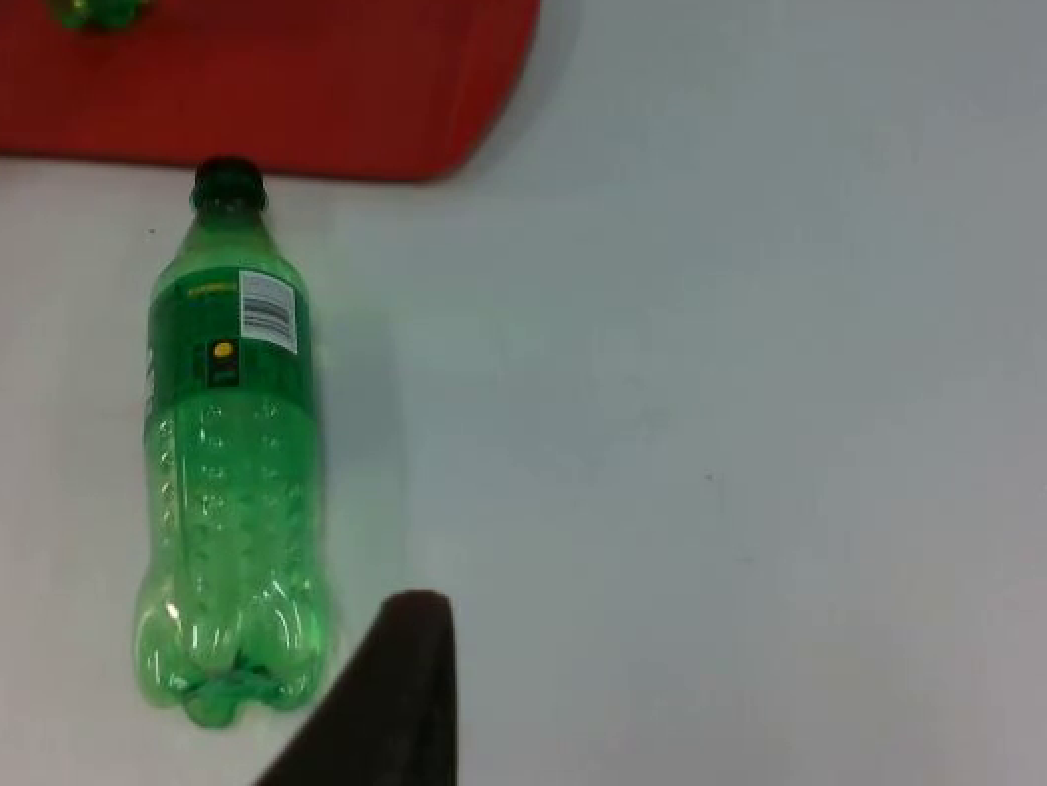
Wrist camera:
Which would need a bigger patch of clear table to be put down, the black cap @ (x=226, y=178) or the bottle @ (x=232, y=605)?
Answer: the bottle
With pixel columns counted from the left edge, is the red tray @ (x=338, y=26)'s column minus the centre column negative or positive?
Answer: negative
